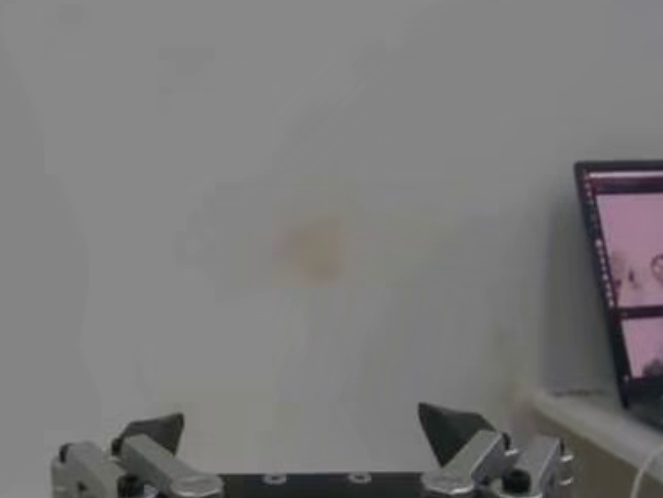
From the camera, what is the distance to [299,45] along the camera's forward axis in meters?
0.59

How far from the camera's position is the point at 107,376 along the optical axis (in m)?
0.56

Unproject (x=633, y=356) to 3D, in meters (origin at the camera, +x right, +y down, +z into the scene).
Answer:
(0.289, 0.104, 0.585)

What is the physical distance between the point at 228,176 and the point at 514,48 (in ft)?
1.09

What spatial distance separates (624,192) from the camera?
2.086 ft

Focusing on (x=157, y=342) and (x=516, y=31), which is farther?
(x=516, y=31)

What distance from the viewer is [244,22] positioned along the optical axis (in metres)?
0.58

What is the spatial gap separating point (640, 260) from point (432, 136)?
0.24 m

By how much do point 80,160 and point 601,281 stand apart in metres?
0.52

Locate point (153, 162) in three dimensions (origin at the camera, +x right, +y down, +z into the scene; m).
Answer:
(-0.174, -0.084, 0.563)

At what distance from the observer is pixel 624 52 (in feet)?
2.22

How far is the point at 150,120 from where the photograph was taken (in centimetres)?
56.1

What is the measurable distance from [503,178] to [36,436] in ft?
1.81

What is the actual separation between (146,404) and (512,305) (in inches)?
15.94

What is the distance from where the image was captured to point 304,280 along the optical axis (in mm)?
603

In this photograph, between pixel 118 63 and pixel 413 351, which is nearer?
pixel 118 63

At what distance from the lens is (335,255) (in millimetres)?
609

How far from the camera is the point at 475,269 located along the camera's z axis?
0.65 m

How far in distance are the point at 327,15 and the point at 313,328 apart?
31.5cm

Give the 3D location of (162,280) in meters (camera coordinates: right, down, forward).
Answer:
(-0.168, 0.031, 0.568)

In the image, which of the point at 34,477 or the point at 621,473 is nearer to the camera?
the point at 34,477
